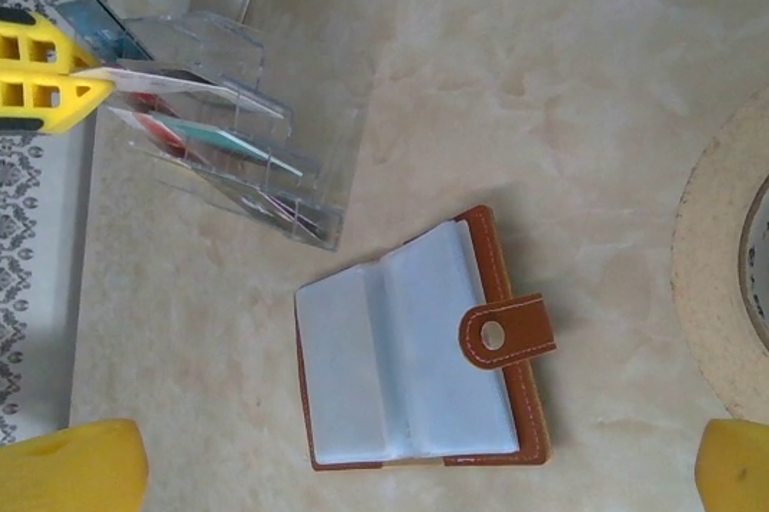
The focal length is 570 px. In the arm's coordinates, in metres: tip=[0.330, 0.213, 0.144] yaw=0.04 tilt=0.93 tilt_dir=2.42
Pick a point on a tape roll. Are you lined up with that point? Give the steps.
Tape roll: pixel (763, 274)
Spot straight below the gripper: (696, 378)
Error right in the image ≈ 0.026 m
Error up in the image ≈ 0.033 m
Image right, in the arm's axes = (cos(yaw), sin(yaw)) = (cos(0.04), sin(0.04)) = (0.999, 0.040)
Image up, in the arm's axes = (-sin(yaw), cos(yaw)) = (-0.040, 0.999)
Move = error right × image right + error up × image up = 0.026 × (0.999, 0.040) + 0.033 × (-0.040, 0.999) = (0.025, 0.034) m
Target = tip + move = (0.330, 0.213) + (0.025, 0.034) = (0.355, 0.247) m
Distance to move = √(0.025² + 0.034²) = 0.042 m
Lined up (within 0.02 m)? 0.042 ≥ 0.02, so no
